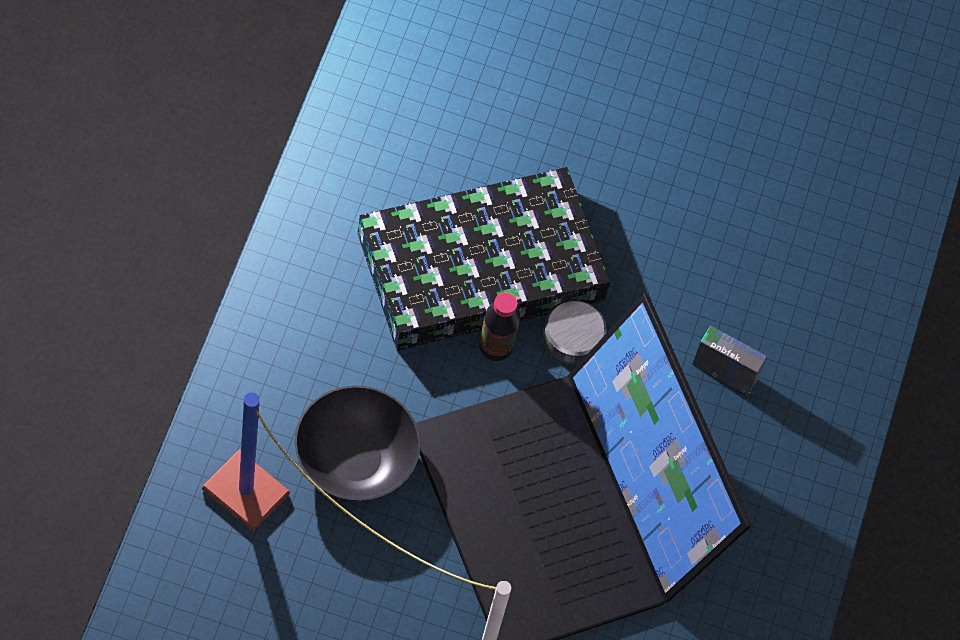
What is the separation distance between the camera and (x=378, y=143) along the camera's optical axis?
4074 millimetres

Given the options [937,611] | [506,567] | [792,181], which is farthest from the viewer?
[937,611]

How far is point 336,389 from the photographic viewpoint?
12.592 feet

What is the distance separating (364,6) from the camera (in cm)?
417.4

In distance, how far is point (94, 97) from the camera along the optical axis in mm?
4996

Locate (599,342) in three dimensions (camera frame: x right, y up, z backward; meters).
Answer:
(0.159, -0.030, -3.859)

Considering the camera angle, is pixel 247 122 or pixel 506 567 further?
pixel 247 122

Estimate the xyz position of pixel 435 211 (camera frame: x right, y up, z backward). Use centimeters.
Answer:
(-6.1, 14.8, -397.0)

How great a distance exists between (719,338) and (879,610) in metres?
0.974

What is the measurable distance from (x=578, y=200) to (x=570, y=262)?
98mm

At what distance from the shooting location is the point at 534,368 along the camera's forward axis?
3939 mm

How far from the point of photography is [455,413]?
12.742ft

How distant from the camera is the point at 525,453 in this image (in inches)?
152.26

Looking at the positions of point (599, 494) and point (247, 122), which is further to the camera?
point (247, 122)

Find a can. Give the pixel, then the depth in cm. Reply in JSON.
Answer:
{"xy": [573, 330], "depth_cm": 393.1}

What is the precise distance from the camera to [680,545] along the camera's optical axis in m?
3.752

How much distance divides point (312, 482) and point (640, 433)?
0.461 metres

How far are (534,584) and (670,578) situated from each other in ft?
0.582
